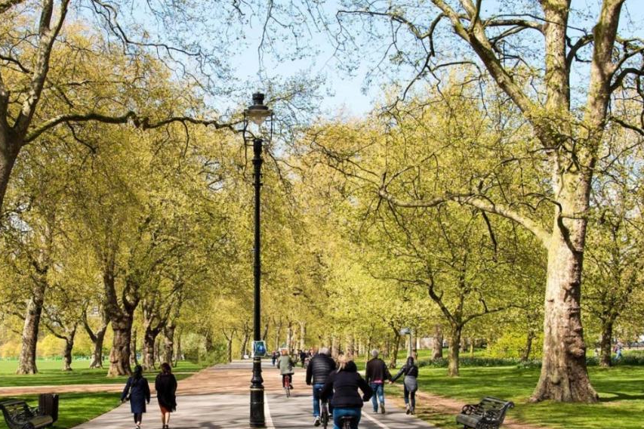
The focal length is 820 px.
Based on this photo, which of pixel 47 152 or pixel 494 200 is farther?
pixel 494 200

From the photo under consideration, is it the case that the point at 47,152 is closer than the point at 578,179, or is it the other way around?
the point at 578,179

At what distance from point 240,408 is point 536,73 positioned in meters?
12.5

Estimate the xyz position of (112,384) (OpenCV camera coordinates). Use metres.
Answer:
(-9.72, 7.89, 37.11)

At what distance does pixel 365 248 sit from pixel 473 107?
1401cm

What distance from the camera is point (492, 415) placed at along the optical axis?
1725cm

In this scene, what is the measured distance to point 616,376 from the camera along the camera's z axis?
40.9 meters

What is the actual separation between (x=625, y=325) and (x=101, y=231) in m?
36.6

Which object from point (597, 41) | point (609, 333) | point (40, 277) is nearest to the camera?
point (597, 41)

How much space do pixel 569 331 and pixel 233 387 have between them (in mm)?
16624

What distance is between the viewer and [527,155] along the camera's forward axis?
2015cm

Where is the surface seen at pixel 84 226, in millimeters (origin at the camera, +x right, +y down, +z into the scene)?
(-7953, 387, 26867)

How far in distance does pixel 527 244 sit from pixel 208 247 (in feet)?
53.3

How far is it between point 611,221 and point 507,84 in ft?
16.3

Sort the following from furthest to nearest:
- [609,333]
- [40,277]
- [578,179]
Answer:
1. [609,333]
2. [40,277]
3. [578,179]

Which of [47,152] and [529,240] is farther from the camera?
[529,240]

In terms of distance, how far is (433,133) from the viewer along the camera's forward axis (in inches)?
1212

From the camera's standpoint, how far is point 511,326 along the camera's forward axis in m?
47.0

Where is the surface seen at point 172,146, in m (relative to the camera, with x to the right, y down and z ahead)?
(-5.01, -2.26, 27.17)

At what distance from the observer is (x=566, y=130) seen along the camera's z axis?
18.5 m

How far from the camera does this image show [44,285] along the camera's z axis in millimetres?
43606

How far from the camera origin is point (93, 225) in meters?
25.7

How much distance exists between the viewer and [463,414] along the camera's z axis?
1858cm
